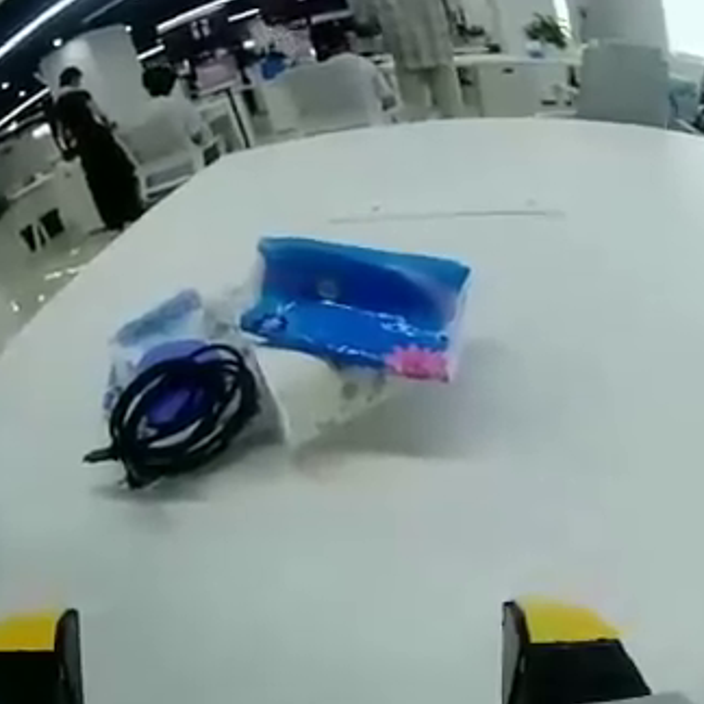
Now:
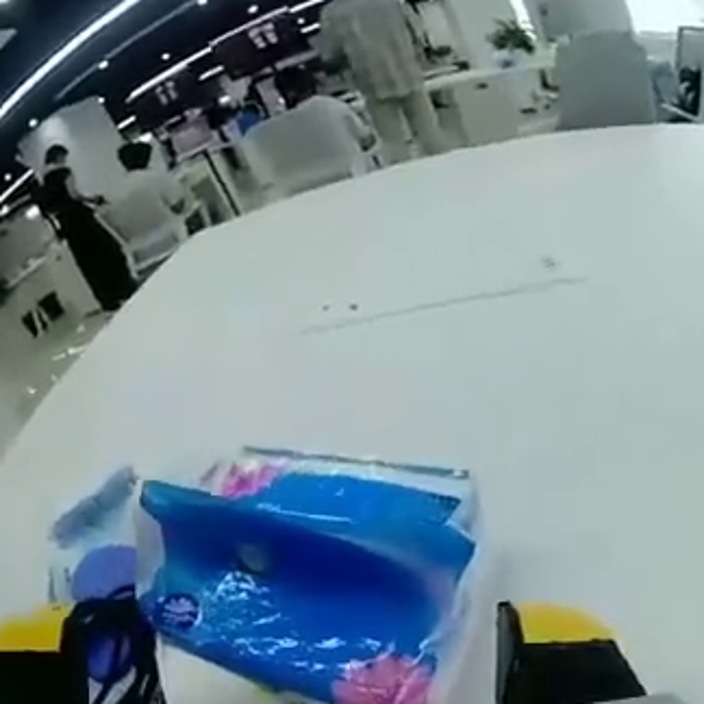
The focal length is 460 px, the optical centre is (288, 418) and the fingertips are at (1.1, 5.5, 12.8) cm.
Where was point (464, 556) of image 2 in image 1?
[461, 277]
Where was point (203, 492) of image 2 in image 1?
[304, 247]
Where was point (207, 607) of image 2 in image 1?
[294, 319]
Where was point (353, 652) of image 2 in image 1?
[394, 338]
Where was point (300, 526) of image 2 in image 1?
[364, 262]
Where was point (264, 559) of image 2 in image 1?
[335, 290]
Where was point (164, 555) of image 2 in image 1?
[260, 292]
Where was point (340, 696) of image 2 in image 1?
[387, 363]
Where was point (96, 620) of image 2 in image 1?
[167, 379]
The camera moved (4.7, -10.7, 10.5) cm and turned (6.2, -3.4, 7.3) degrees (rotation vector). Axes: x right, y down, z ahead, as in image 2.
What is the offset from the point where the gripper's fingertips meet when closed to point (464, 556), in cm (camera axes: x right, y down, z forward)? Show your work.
Same point in image 1: (461, 277)
Lens distortion: too large to triangulate
Depth by eye ≈ 13.4 cm
Right of the camera ≈ 5.6 cm
Down from the camera ≈ 4.4 cm
Offset = (right, down, depth) - fingertips = (5.6, 4.4, 13.4) - (1.1, 5.5, 12.8) = (4.5, -1.1, 0.6) cm
Would closing now pinch that exact spot? maybe
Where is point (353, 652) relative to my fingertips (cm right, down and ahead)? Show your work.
Same point in image 1: (394, 338)
Lens distortion: too large to triangulate
Depth by eye ≈ 14.4 cm
Right of the camera ≈ 2.3 cm
Down from the camera ≈ 8.2 cm
Offset = (right, down, depth) - fingertips = (2.3, 8.2, 14.4) - (1.1, 5.5, 12.8) = (1.2, 2.7, 1.6) cm
Would closing now pinch that exact spot? no
